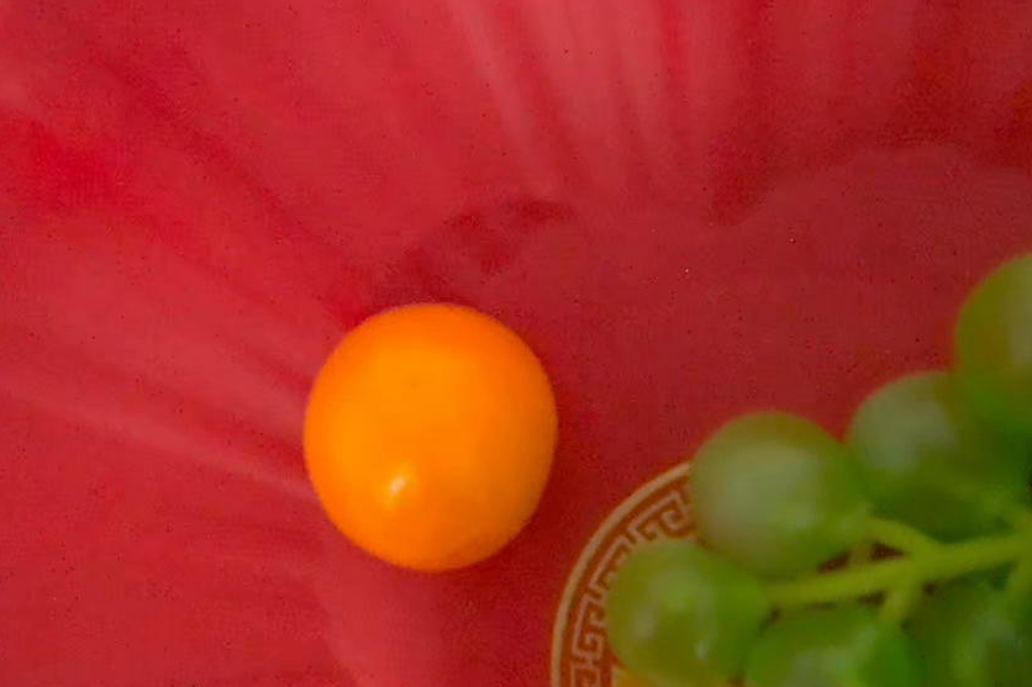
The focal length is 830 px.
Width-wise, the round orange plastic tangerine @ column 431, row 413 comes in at 1.3 in.
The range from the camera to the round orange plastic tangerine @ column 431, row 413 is 4.0 in.
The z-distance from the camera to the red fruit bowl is 4.5 in.
